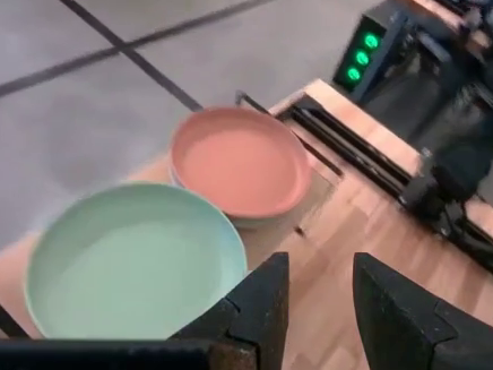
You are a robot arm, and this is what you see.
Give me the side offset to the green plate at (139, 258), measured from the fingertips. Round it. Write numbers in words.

left seventeen centimetres

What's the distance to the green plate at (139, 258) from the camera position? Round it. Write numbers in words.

thirty-eight centimetres

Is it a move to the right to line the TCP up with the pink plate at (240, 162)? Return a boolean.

false

